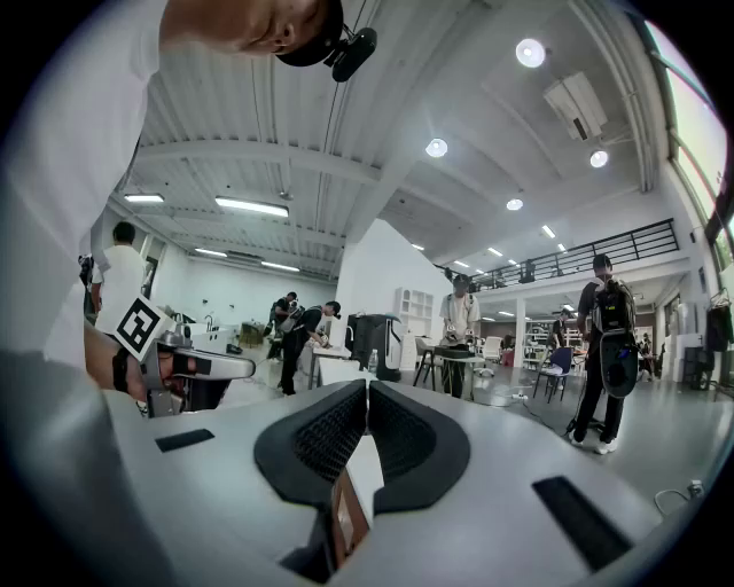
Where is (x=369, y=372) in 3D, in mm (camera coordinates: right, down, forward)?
(23, 548, 1144)

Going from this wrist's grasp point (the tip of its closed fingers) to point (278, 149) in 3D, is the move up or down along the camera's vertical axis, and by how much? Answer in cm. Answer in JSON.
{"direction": "up", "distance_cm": 156.7}

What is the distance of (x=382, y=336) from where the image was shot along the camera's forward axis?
2.523 metres

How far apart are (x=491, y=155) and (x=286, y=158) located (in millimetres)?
5385

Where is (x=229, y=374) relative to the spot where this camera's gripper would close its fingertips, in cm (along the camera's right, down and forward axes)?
(-18.1, 5.9, 8.3)

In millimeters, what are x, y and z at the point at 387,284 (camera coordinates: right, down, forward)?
(469, -195, 3947)

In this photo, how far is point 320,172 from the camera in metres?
1.832

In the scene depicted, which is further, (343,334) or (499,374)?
(499,374)

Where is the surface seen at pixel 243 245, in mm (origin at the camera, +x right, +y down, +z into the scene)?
(-3392, -1314, 4121)

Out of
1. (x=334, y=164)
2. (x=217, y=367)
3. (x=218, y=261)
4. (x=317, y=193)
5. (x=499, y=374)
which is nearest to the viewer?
(x=217, y=367)

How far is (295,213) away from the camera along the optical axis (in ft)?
8.872

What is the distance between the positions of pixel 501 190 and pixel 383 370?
6.722m

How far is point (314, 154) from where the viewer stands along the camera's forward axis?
59.62 inches

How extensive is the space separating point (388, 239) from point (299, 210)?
2.284 meters

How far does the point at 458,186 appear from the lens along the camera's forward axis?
16.172 ft

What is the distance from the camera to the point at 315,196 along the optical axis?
227.2cm

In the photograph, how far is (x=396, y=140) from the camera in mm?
1274

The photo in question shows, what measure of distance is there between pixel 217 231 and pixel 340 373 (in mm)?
4671

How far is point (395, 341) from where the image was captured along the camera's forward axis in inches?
102.59

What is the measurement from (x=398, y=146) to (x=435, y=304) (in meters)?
3.789

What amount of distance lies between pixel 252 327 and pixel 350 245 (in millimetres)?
3646

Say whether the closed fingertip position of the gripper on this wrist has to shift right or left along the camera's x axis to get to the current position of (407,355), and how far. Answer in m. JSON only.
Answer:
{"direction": "right", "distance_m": 0.862}

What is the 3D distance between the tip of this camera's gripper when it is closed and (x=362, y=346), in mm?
2588

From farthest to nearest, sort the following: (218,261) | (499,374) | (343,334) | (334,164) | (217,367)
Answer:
(218,261) > (499,374) > (343,334) > (334,164) > (217,367)

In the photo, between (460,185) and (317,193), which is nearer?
(317,193)

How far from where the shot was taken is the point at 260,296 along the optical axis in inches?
185.42

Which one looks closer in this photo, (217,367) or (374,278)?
(217,367)
